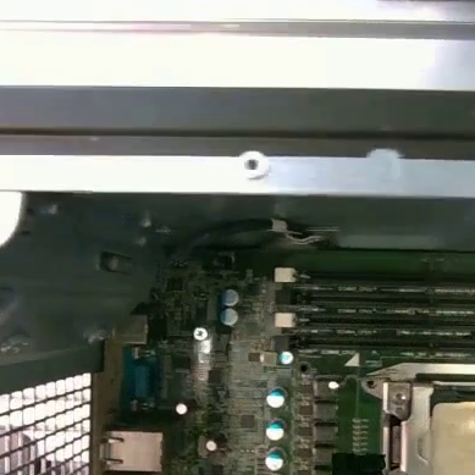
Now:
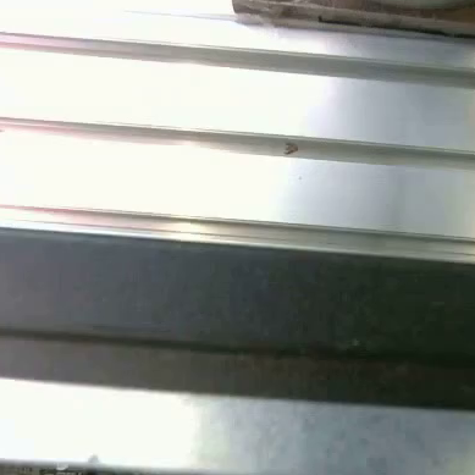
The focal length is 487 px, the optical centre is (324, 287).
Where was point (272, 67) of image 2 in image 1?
[409, 35]
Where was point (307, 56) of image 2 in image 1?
[437, 24]
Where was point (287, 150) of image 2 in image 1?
hidden
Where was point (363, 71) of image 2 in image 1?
out of view
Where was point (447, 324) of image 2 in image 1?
on the gripper
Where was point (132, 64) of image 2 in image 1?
[292, 40]
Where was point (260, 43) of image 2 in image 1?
[398, 15]
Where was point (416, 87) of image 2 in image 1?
out of view
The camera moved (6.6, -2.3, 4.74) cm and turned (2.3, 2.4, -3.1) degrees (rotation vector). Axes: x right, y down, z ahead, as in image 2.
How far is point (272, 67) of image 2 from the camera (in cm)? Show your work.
Match in image 1: (409, 35)
Lens distortion: small
Without the rotation = (409, 35) rotated by (-2.3, -2.4, 3.1) degrees = (399, 65)
Shift in x = 399 − 272 = 127 px
Pixels from centre = 399 − 324 = 75 px
Depth = (focal length × move right − pixels from centre × move ahead) ÷ shift = (487 × 6.6 − 75 × 4.74) ÷ 127 = (3214.2 − 355.5) ÷ 127 = 2858.7 ÷ 127 = 22.5 cm
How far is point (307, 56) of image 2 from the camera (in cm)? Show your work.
Match in image 1: (437, 24)
Lens distortion: small
Without the rotation = (437, 24) rotated by (-2.3, -2.4, 3.1) degrees = (427, 57)
Shift in x = 427 − 307 = 120 px
Pixels from centre = 427 − 324 = 103 px
Depth = (focal length × move right − pixels from centre × move ahead) ÷ shift = (487 × 6.6 − 103 × 4.74) ÷ 120 = (3214.2 − 488.22) ÷ 120 = 2725.98 ÷ 120 = 22.7 cm
